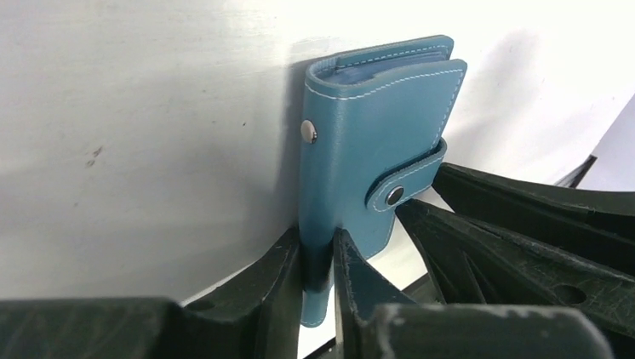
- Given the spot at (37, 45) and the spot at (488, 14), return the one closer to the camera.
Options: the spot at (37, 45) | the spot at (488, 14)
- the spot at (37, 45)
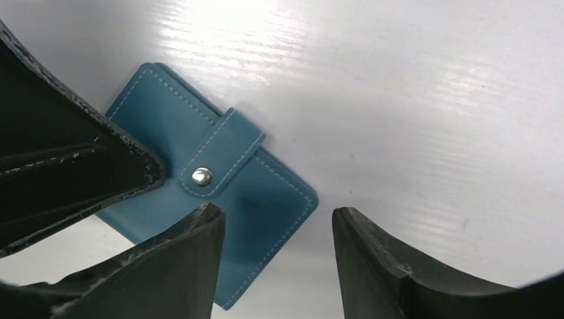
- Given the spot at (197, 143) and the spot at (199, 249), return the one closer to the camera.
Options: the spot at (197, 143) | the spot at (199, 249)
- the spot at (199, 249)
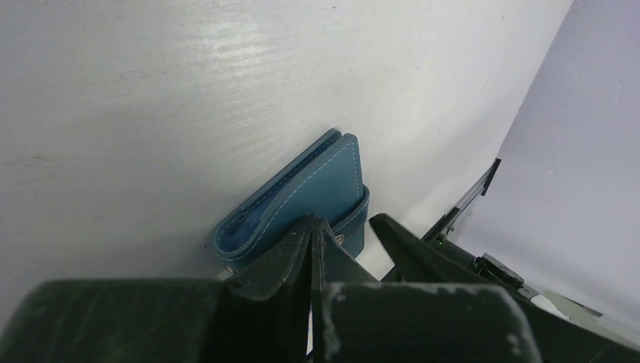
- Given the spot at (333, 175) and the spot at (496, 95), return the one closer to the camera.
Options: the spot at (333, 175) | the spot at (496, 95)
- the spot at (333, 175)
